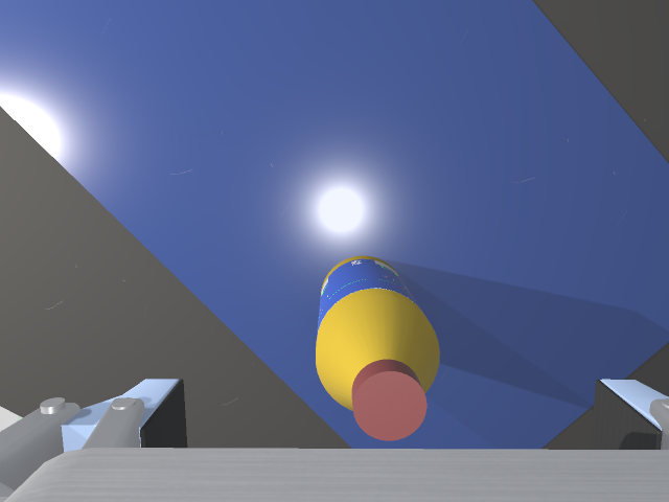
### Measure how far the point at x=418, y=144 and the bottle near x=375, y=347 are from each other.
About 18.8 cm

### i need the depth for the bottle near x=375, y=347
About 22.3 cm

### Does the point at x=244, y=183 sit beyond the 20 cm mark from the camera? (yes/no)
Yes

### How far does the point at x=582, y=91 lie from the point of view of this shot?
About 35.5 cm

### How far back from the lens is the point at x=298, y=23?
About 34.7 cm

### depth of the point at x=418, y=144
About 36.1 cm

